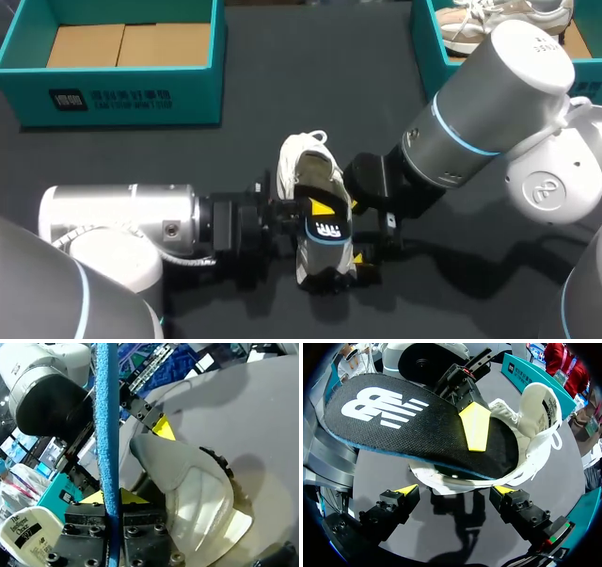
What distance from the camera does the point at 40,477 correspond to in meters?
0.989

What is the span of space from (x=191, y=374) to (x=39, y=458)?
6.542 m

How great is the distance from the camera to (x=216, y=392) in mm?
279

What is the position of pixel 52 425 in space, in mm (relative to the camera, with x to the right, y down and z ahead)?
(-95, -27, 119)

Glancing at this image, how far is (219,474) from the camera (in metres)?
0.094

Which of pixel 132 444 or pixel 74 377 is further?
pixel 74 377

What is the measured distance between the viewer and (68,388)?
0.108 m

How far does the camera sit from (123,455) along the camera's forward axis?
51.1 cm

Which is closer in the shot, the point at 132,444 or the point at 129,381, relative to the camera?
the point at 132,444

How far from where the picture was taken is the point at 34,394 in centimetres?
7.9

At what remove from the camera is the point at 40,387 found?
8.0 centimetres

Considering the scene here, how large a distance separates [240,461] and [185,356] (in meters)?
2.576

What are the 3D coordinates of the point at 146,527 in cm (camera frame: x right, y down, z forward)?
(0.0, 4.0, 7.3)

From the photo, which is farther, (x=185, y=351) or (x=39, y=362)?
(x=185, y=351)

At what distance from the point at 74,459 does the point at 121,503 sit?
0.105 meters

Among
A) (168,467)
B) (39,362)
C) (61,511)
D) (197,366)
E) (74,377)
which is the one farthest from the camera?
(197,366)

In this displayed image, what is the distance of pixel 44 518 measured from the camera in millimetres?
103

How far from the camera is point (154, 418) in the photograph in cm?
13.9

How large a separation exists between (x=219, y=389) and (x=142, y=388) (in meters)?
2.118

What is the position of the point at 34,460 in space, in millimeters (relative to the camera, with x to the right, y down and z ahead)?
(-5057, 437, 4998)

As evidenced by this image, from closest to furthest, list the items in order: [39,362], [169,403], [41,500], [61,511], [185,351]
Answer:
[39,362], [41,500], [61,511], [169,403], [185,351]

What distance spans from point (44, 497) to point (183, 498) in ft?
1.400
